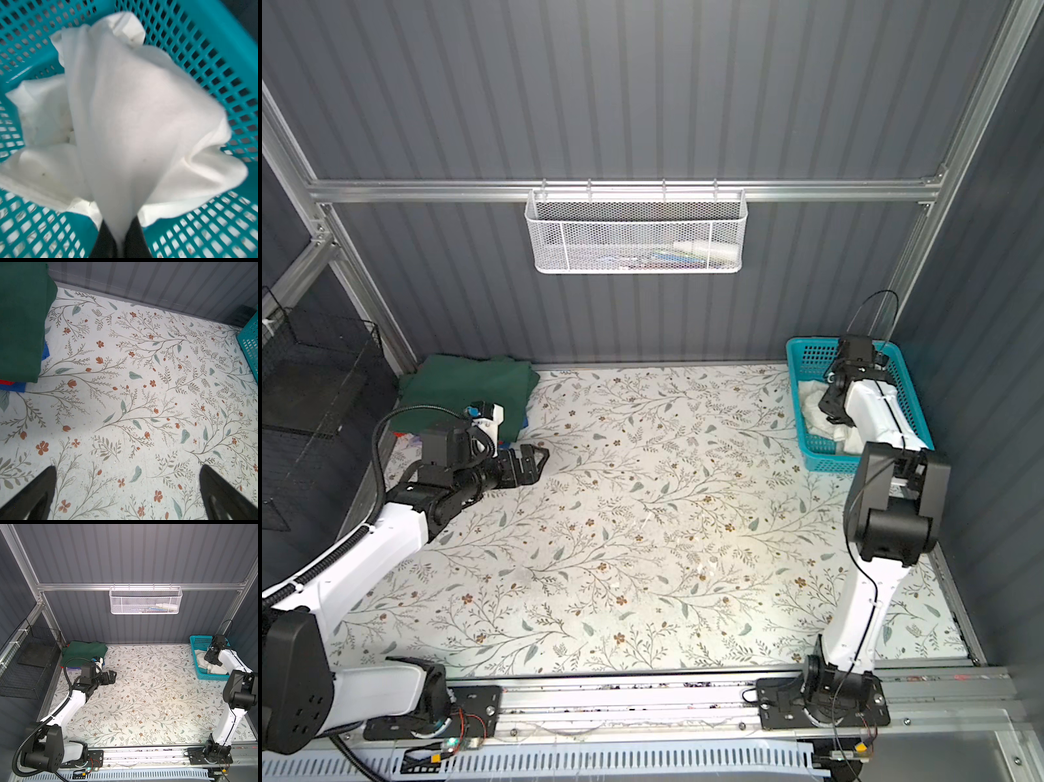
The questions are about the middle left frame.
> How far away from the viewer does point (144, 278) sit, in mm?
About 403 millimeters.
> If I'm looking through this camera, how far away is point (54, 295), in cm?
Approximately 26.8 centimeters.
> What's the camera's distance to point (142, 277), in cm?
It's roughly 39.9 centimeters from the lens.
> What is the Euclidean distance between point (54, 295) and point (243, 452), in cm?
~52.6 centimeters
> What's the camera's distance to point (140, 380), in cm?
31.9 centimeters from the camera.
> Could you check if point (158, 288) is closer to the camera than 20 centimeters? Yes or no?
No
